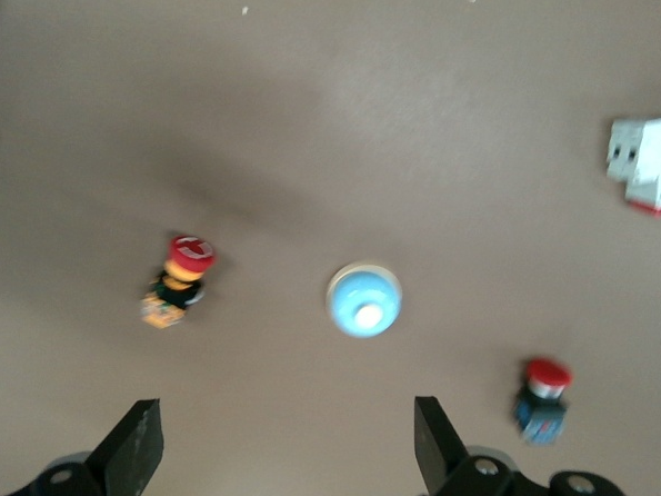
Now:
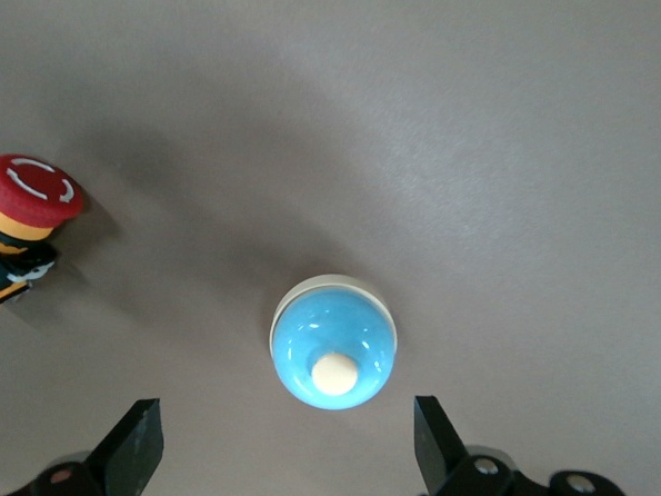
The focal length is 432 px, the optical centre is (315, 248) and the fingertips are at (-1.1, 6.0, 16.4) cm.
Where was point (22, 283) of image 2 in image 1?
[192, 303]
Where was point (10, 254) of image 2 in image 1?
[183, 289]
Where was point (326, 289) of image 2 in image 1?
[354, 273]
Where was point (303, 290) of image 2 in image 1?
[342, 275]
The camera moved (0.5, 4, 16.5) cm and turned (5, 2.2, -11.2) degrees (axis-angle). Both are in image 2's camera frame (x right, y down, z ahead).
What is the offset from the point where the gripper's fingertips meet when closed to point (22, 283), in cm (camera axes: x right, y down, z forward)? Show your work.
In image 1: (192, 303)
Lens distortion: small
With the camera's turn undone = (192, 303) rotated by (-5, -2.2, 11.2) degrees = (160, 315)
Shift in x = 160 - 22 = 138 px
Pixels from centre = 160 - 315 = -155 px
Depth = (focal length · move right - pixels from centre · move ahead) / shift = (432 · 0.5 - (-155) · 16.5) / 138 = (216 - (-2557.5)) / 138 = 2773.5 / 138 = 20.1 cm
Right of the camera ≈ -13.8 cm
Down from the camera ≈ 1.6 cm
From the fingertips = (right, down, depth) - fingertips = (-13.8, 1.6, 20.1) - (-1.1, 6.0, 16.4) = (-12.7, -4.4, 3.7) cm
Would the fingertips close on that exact spot? no
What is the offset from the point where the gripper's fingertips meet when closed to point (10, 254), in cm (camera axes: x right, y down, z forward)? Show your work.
In image 1: (183, 289)
Lens distortion: small
With the camera's turn undone = (183, 289) rotated by (-5, -2.2, 11.2) degrees = (154, 299)
Shift in x = 154 - 10 = 144 px
Pixels from centre = 154 - 315 = -161 px
Depth = (focal length · move right - pixels from centre · move ahead) / shift = (432 · 0.5 - (-161) · 16.5) / 144 = (216 - (-2656.5)) / 144 = 2872.5 / 144 = 19.9 cm
Right of the camera ≈ -14.2 cm
Down from the camera ≈ 0.3 cm
From the fingertips = (right, down, depth) - fingertips = (-14.2, 0.3, 19.9) - (-1.1, 6.0, 16.4) = (-13.1, -5.7, 3.5) cm
Would the fingertips close on that exact spot? no
